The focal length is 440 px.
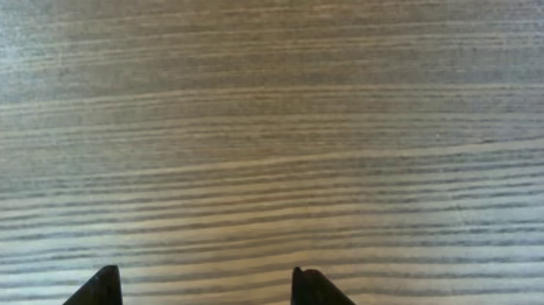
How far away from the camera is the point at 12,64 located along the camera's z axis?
0.183m

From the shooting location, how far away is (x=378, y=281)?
0.222m

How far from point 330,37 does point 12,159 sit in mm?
156

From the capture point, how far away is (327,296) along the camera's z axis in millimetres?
80

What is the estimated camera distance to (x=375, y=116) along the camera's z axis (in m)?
0.198

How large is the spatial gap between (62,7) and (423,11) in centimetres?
15.2

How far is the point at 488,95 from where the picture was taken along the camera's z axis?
19.8 centimetres

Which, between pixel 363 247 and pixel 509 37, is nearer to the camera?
pixel 509 37

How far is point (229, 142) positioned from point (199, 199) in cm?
3.1

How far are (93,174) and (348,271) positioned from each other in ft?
0.424

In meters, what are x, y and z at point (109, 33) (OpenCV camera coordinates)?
(-0.070, -0.052, 0.182)

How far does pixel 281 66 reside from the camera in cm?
19.0

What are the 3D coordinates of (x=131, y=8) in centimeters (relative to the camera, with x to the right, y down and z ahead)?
(-6.0, -6.1, 17.9)

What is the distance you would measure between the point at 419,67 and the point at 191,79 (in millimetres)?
97

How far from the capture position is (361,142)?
0.660 ft

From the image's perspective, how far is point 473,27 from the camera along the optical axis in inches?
7.44

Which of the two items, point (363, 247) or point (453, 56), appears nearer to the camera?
point (453, 56)

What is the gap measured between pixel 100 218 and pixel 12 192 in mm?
44

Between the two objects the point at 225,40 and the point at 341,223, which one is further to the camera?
the point at 341,223

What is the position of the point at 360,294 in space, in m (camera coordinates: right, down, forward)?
(0.042, 0.068, 0.224)

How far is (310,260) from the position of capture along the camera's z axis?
8.56 inches
